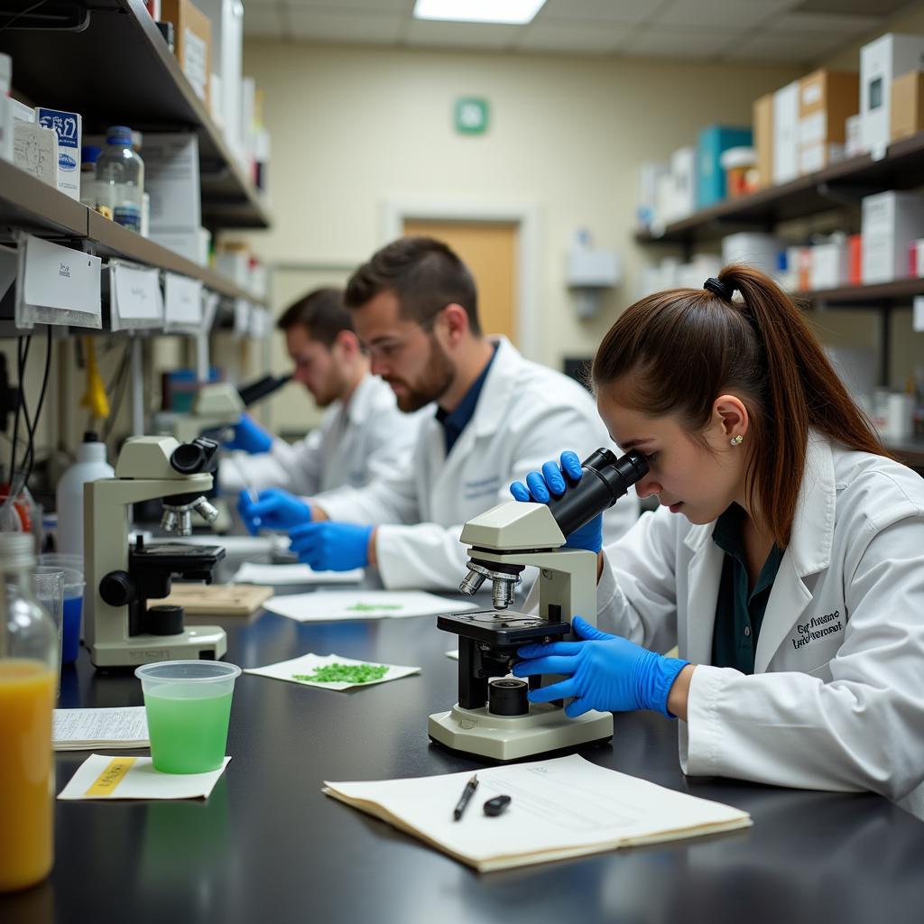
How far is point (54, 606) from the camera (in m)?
1.44
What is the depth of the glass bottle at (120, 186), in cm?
171.9
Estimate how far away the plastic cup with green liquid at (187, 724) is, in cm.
109.3
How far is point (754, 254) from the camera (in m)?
4.72
